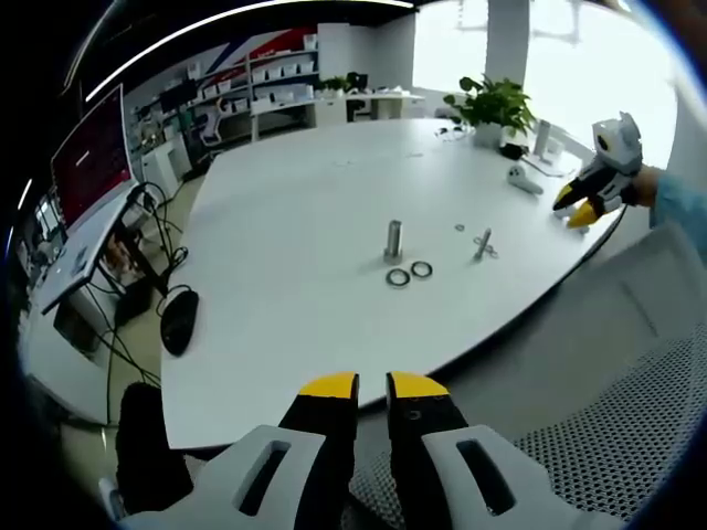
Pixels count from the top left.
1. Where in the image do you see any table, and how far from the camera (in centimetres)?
287,221, 45 cm
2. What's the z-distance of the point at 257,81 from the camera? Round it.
Somewhere near 347 cm.
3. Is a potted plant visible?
yes
